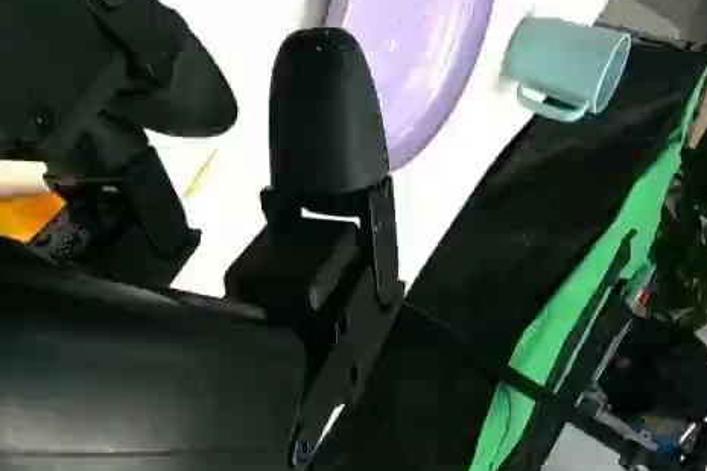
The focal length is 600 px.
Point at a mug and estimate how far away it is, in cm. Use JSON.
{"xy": [567, 67], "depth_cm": 54.4}
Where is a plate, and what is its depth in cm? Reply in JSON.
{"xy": [423, 2], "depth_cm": 41.0}
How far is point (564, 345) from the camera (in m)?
0.983
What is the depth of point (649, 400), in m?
2.836
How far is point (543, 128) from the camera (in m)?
1.041
